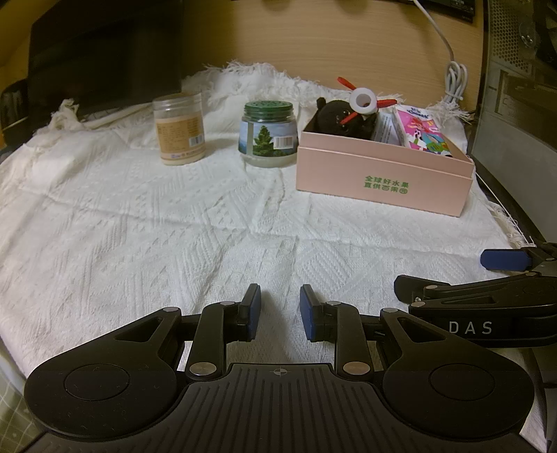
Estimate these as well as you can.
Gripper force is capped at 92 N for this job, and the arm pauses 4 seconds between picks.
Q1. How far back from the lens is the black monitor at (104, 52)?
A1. 36 centimetres.

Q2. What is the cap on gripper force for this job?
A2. Gripper force is capped at 92 N.

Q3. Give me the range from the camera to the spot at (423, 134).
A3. 28 centimetres.

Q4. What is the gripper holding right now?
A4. The gripper isn't holding anything; its two fingers are apart with only the cloth visible between them.

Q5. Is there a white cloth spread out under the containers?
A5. Yes, a wrinkled white cloth is spread out beneath them.

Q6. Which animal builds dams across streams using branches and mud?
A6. Beavers build dams across streams using branches and mud.

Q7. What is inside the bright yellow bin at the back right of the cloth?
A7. The bin there is pink rather than bright yellow, and it holds a dark item with red and white parts and some colorful packaging.

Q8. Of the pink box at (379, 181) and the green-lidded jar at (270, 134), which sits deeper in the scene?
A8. The green-lidded jar.

